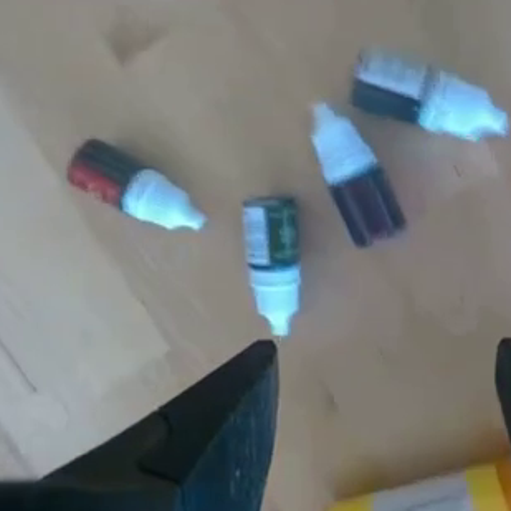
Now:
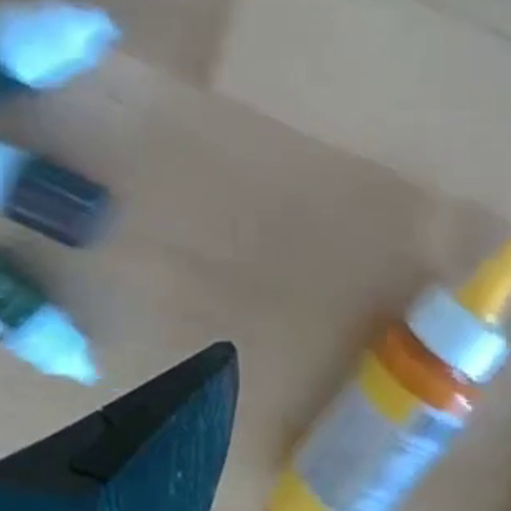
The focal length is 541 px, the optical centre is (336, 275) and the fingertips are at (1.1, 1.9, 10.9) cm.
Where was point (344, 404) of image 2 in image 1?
[447, 488]
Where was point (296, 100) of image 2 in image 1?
out of view
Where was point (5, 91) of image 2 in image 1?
[402, 114]
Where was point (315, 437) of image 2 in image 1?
[402, 489]
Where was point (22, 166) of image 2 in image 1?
[367, 169]
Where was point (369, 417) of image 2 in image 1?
[462, 508]
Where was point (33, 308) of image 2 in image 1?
[291, 263]
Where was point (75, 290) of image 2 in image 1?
[318, 267]
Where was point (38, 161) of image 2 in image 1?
[379, 172]
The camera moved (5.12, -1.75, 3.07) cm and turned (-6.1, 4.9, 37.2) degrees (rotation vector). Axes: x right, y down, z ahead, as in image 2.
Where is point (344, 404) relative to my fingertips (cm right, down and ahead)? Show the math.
In image 1: (447, 488)
Lens distortion: small
With the camera's turn undone = (447, 488) rotated by (6.1, -4.9, -37.2) degrees = (483, 334)
Shift in x = 483 - 344 = 139 px
Pixels from centre = 483 - 336 = 147 px
Depth = (focal length × move right - pixels from centre × move ahead) / shift = (541 × 5.12 - 147 × 3.07) / 139 = (2769.92 - 451.29) / 139 = 2318.63 / 139 = 16.7 cm
Right of the camera = (x - centre x) × depth / focal length = (344 - 336) × 16.7 / 541 = 0.2 cm
Down from the camera = (y - centre y) × depth / focal length = (404 - 275) × 16.7 / 541 = 4.0 cm
From the fingertips = (right, down, depth) - fingertips = (0.2, 4.0, 16.7) - (1.1, 1.9, 10.9) = (-0.9, 2.1, 5.8) cm
Between the fingers? no
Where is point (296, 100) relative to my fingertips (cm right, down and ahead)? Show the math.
In image 1: out of view, so can't triangulate
Depth by eye ≈ 15.2 cm
Right of the camera = (x - centre x) × depth / focal length = (296 - 336) × 15.2 / 541 = -1.1 cm
Down from the camera = (y - centre y) × depth / focal length = (100 - 275) × 15.2 / 541 = -4.9 cm
From the fingertips = (right, down, depth) - fingertips = (-1.1, -4.9, 15.2) - (1.1, 1.9, 10.9) = (-2.2, -6.8, 4.3) cm
Between the fingers? no
